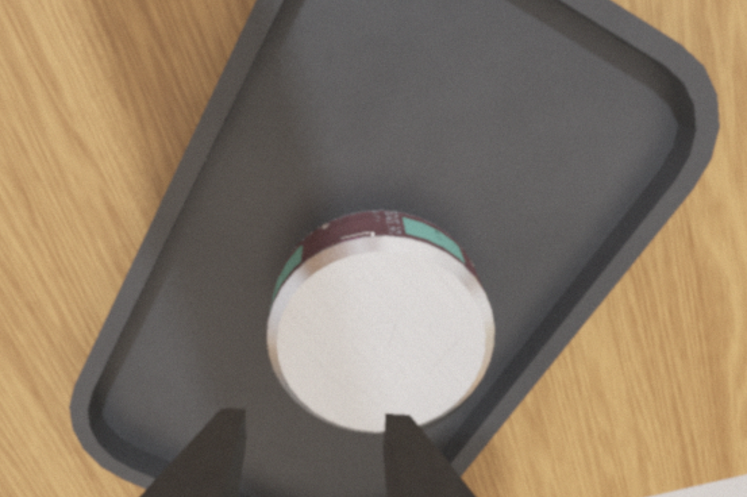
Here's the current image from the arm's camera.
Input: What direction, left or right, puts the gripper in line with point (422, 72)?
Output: right
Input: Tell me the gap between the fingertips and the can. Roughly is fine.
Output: around 13 centimetres
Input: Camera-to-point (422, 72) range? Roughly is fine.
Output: around 25 centimetres
